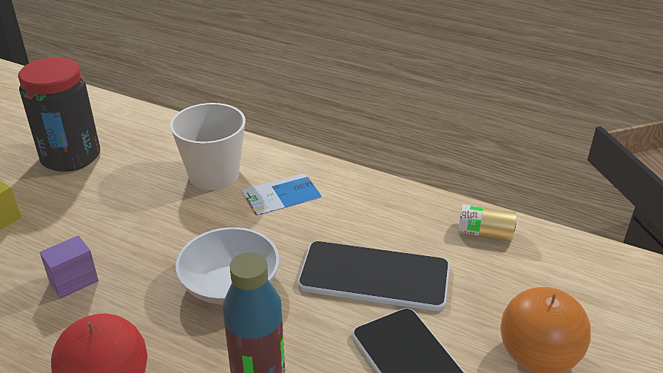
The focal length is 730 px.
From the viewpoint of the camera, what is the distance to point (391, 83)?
8.711ft

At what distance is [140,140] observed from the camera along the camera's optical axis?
3.249ft

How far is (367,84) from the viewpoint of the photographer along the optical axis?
2650mm

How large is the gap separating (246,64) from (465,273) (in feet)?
6.918

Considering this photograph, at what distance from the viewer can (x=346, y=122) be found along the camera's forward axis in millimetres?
2447

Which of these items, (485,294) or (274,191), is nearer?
(485,294)

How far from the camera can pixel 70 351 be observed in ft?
2.011

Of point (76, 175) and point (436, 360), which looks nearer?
point (436, 360)

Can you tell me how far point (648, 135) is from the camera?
1.582 metres

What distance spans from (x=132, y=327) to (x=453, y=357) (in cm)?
30.0

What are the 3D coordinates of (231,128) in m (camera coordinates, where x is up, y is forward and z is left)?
(0.073, 0.919, 0.125)

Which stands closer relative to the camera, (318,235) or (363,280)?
(363,280)

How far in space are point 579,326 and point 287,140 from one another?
1.776 m

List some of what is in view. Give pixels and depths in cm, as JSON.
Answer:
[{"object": "bottle", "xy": [253, 318], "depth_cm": 59.0}, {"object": "cup", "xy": [214, 155], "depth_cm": 86.1}, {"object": "card", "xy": [280, 194], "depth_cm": 89.6}, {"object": "block", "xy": [69, 266], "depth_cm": 74.3}]

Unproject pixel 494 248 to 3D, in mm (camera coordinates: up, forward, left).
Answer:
(-69, 820, -184)

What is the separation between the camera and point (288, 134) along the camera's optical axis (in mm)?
2388

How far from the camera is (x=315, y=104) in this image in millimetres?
2537

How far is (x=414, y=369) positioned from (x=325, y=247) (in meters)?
0.187
